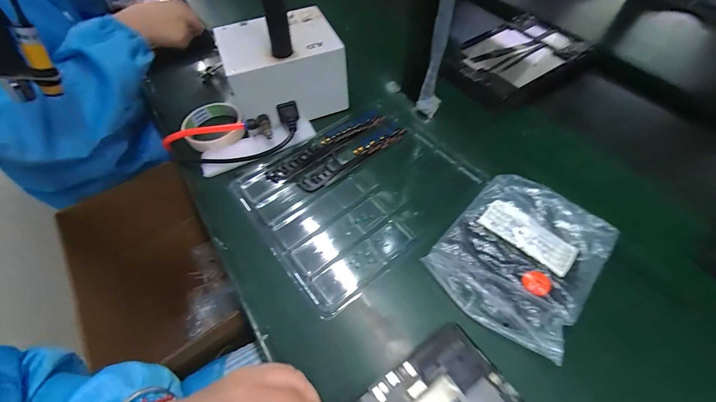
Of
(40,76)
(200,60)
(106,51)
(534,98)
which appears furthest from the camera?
(200,60)

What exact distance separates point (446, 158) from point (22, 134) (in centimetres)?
52.6

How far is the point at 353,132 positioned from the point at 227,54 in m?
0.248

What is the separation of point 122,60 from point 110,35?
0.033 m

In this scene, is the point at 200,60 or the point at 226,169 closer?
the point at 226,169

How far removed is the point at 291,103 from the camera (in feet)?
1.403

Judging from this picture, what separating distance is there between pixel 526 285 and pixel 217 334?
445mm

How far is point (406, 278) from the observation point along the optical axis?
13.05 inches

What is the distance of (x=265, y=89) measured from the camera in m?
0.397

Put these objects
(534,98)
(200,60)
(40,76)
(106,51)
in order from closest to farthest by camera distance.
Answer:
(40,76) < (106,51) < (534,98) < (200,60)

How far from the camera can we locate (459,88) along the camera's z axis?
1.541 ft

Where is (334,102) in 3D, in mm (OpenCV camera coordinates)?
(-35, -150, 458)

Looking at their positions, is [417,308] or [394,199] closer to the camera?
[417,308]

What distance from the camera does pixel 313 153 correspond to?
424mm

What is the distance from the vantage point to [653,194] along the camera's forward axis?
1.292 ft

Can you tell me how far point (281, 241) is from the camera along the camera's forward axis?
0.351 metres

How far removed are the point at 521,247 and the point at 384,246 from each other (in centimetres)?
14.8

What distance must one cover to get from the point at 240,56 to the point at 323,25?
17.2 centimetres

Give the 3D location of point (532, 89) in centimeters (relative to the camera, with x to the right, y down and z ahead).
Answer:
(27.0, -17.2, 46.6)

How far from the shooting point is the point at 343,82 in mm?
437

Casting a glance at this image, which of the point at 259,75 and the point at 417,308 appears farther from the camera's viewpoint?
the point at 259,75

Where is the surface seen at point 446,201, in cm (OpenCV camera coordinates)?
(11.0, 0.1, 37.5)

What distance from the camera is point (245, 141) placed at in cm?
43.2
